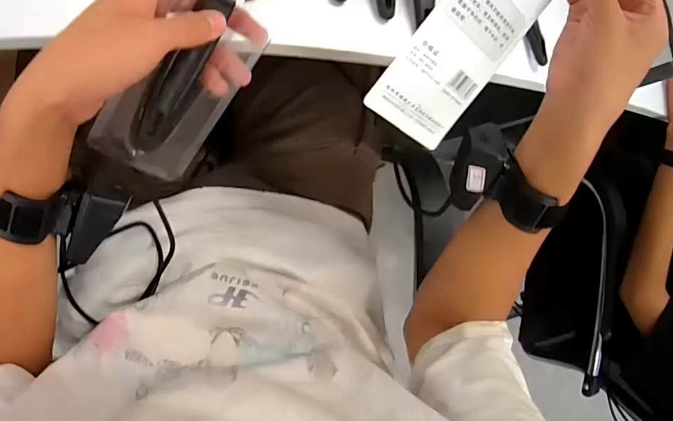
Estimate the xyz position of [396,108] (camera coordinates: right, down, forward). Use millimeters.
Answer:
(40, -63, 276)

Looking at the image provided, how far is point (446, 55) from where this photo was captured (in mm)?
262

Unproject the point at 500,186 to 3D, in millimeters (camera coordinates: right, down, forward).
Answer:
(129, -15, 325)

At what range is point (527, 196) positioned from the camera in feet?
1.014

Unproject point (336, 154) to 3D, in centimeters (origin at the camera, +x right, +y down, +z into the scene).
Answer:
(0.0, -6.3, 50.6)

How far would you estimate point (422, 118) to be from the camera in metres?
0.289

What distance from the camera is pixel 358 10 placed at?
0.367m

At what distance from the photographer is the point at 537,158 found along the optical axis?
29.8 centimetres

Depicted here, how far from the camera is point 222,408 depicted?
0.262m

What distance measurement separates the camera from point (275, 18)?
13.57 inches

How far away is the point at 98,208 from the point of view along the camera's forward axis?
25.9 cm

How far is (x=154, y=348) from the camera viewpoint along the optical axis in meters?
0.340
